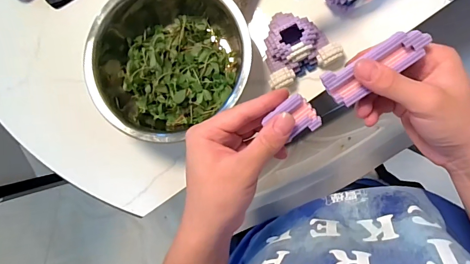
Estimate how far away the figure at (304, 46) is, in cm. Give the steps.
Edge pixels: (265, 52), (343, 52)
Real span ≈ 12.8 cm
Span in the image = 343 - 265 = 78 px
Focal length ≈ 340 px
Distance from the camera = focal length · real span / span in the image = 340 · 12.8 / 78 = 55.8 cm
